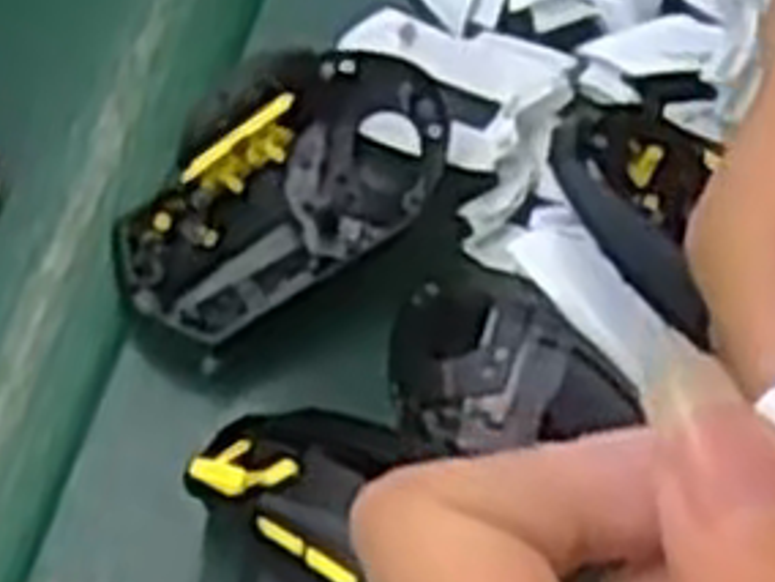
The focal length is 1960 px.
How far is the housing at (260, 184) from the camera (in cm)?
63.5
